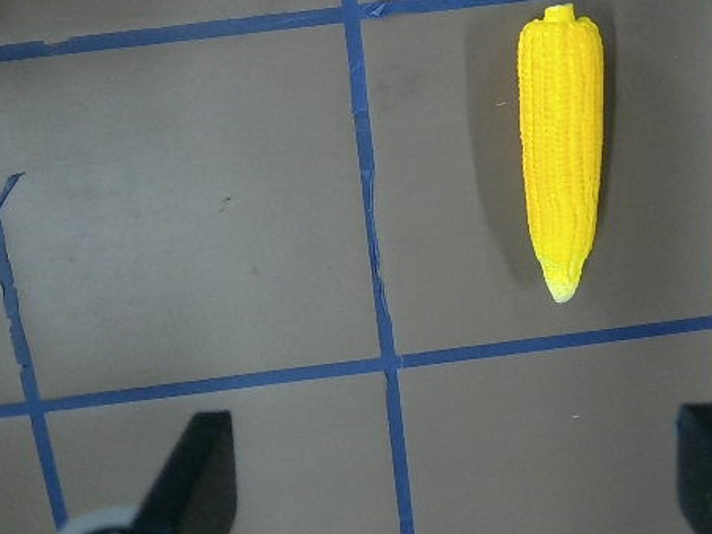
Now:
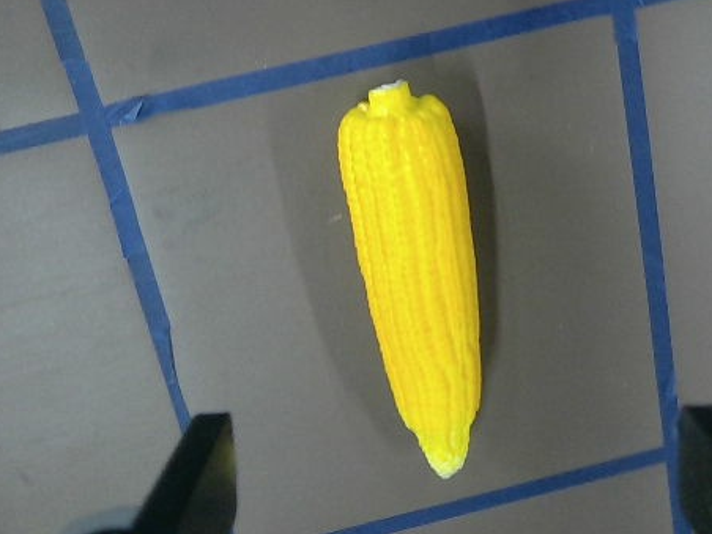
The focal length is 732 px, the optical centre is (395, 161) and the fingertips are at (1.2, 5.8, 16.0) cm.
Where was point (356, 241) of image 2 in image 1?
[521, 112]
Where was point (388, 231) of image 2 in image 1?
[550, 100]
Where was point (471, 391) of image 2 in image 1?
[589, 232]
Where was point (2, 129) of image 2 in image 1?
[288, 12]
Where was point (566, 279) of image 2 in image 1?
[660, 170]
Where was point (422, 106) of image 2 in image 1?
[582, 21]
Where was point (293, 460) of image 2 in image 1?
[446, 283]
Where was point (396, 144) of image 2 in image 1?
[565, 39]
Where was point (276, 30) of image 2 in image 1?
out of view
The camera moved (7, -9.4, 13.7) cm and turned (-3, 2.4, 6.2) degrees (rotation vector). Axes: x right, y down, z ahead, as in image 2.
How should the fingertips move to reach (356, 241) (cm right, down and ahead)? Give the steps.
Match in image 1: (521, 112)
Lens distortion: small
Corrected for the turn = (521, 112) rotated by (3, -2.4, -6.2) degrees = (482, 62)
Parallax in y = 62 - 241 = -179 px
Pixels from centre = 62 - 161 = -99 px
Depth = (focal length * move down - pixels from centre * move ahead) / parallax = (732 * (-9.4) - (-99) * 13.7) / (-179) = (-6880.8 - (-1356.3)) / (-179) = -5524.5 / (-179) = 30.9 cm
Right of the camera = (x - centre x) * depth / focal length = (356 - 395) * 30.9 / 732 = -1.6 cm
Down from the camera = (y - centre y) * depth / focal length = (241 - 161) * 30.9 / 732 = 3.4 cm
Offset = (right, down, depth) - fingertips = (-1.6, 3.4, 30.9) - (1.2, 5.8, 16.0) = (-2.8, -2.4, 14.9) cm
Between the fingers? no
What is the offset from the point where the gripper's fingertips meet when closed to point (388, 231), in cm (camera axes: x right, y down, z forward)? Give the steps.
Match in image 1: (550, 100)
Lens distortion: small
Corrected for the turn = (550, 100) rotated by (3, -2.4, -6.2) degrees = (510, 47)
Parallax in y = 47 - 231 = -184 px
Pixels from centre = 47 - 161 = -114 px
Depth = (focal length * move down - pixels from centre * move ahead) / parallax = (732 * (-9.4) - (-114) * 13.7) / (-184) = (-6880.8 - (-1561.8)) / (-184) = -5319 / (-184) = 28.9 cm
Right of the camera = (x - centre x) * depth / focal length = (388 - 395) * 28.9 / 732 = -0.3 cm
Down from the camera = (y - centre y) * depth / focal length = (231 - 161) * 28.9 / 732 = 2.8 cm
Offset = (right, down, depth) - fingertips = (-0.3, 2.8, 28.9) - (1.2, 5.8, 16.0) = (-1.5, -3.0, 12.9) cm
Between the fingers? no
